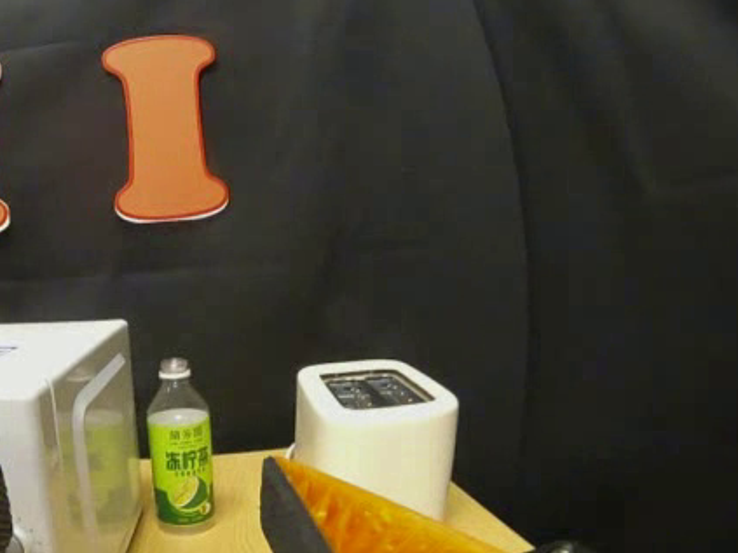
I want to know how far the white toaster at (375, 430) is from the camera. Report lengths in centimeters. Roughly 42.5 centimeters.
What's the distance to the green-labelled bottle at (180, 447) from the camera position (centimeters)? Roughly 47.2 centimeters.
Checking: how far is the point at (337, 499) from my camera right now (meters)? Roughly 0.137 meters.
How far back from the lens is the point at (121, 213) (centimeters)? Roughly 67.9 centimeters.
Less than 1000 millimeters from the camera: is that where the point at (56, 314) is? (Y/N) Y.
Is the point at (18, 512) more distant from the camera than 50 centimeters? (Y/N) N.
